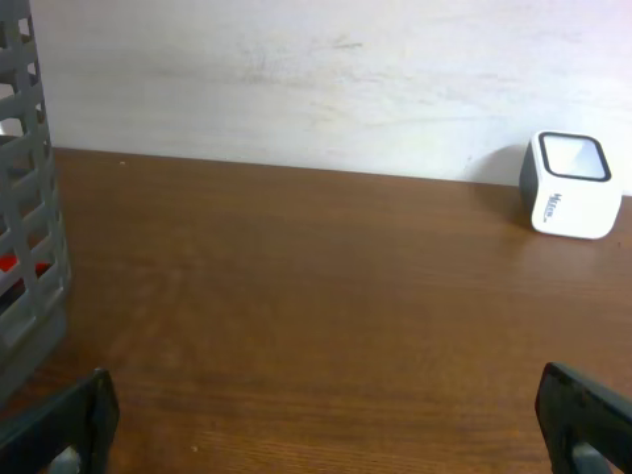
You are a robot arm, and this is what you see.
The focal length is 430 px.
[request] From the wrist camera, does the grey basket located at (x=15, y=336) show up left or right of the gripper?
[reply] left
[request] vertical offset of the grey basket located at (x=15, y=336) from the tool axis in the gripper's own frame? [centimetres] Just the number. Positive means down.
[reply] 9.0
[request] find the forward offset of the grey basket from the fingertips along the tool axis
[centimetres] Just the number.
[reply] 12.7
